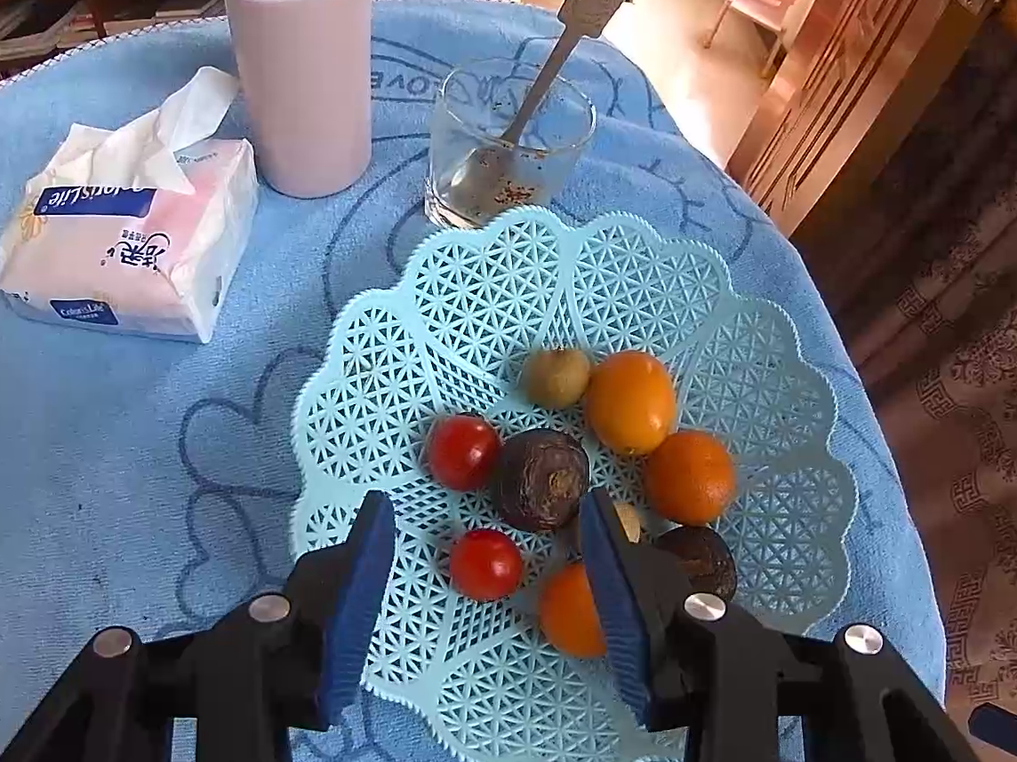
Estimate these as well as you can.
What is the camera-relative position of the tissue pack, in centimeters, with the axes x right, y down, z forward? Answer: (-14.1, -4.6, 19.0)
